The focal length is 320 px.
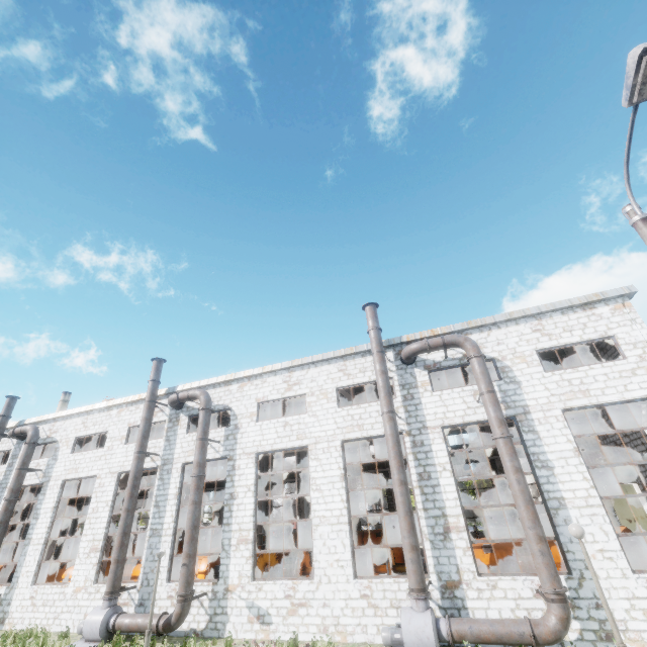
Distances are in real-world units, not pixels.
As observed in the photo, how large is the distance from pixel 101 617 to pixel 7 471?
14.7 m

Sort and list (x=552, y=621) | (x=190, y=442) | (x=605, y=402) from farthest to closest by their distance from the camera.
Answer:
1. (x=190, y=442)
2. (x=605, y=402)
3. (x=552, y=621)

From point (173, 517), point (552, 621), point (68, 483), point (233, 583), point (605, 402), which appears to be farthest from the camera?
point (68, 483)

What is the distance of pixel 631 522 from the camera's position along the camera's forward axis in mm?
19391

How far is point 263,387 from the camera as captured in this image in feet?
58.2

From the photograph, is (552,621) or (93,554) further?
(93,554)

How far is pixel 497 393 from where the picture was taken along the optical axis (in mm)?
13562

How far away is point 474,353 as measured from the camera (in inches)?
528

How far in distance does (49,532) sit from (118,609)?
8.03 meters

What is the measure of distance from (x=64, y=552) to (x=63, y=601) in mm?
31350

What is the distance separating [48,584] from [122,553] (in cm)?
639

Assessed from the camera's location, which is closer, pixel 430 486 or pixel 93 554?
pixel 430 486

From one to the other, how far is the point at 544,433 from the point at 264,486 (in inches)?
1125

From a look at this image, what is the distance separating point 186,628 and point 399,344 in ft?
50.7

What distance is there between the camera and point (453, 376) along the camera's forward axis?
864 inches

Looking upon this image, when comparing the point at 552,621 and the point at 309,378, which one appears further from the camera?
the point at 309,378

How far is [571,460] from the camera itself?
38.5 feet

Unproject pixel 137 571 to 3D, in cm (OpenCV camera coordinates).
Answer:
(-1061, 1419, 1850)

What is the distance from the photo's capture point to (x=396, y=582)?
1193 cm

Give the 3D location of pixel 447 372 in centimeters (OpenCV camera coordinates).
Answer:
(800, 317, 2091)

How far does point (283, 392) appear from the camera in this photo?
56.3ft

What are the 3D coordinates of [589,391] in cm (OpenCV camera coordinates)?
(1027, 263, 1248)

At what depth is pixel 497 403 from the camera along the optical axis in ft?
40.4
